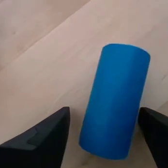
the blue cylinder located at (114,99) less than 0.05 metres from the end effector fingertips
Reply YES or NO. YES
